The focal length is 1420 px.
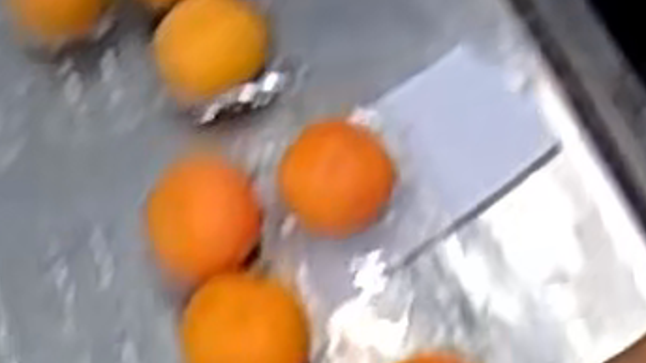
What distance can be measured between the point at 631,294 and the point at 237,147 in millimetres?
174

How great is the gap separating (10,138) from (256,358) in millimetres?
165

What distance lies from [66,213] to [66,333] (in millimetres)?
55

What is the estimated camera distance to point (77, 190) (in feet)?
1.99

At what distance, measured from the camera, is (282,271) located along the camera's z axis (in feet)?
1.84

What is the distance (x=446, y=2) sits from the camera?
2.128 feet

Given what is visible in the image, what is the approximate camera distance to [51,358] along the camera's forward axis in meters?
0.56

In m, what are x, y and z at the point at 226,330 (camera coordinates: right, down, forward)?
(-0.035, 0.054, 0.525)

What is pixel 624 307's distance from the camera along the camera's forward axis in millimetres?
557

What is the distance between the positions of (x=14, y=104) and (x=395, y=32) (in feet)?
0.56

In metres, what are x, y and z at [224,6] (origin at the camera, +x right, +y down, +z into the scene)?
(-0.042, -0.074, 0.606)

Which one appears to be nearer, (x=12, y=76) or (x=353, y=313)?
(x=353, y=313)

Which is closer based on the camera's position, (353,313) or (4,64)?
(353,313)

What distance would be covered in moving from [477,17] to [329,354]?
0.592 feet

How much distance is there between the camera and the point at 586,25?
597 mm

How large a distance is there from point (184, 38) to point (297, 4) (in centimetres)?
7.2

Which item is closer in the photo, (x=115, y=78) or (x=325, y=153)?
(x=325, y=153)

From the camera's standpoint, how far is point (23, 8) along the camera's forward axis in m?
0.62

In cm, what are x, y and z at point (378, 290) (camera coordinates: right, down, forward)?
(2.2, 4.4, 57.1)

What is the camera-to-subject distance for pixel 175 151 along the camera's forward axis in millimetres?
604

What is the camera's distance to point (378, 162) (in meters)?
0.57
